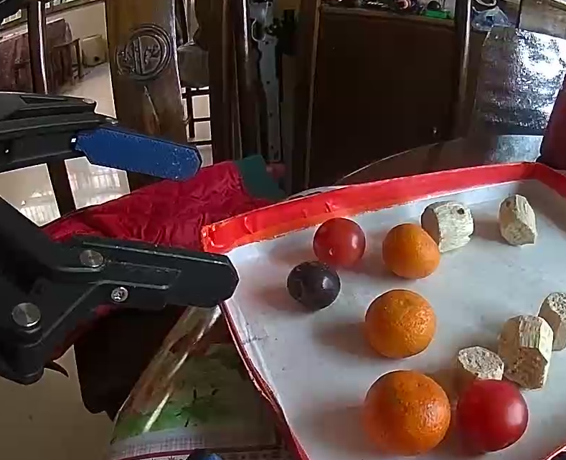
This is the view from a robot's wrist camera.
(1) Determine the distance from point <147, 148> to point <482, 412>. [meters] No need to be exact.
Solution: around 0.19m
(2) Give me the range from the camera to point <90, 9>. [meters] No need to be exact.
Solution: around 3.34m
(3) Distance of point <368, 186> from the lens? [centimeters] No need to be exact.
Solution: around 30cm
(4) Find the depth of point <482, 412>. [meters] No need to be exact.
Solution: around 0.15m
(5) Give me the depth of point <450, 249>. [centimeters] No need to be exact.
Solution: around 28cm
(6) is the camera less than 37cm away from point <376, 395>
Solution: yes
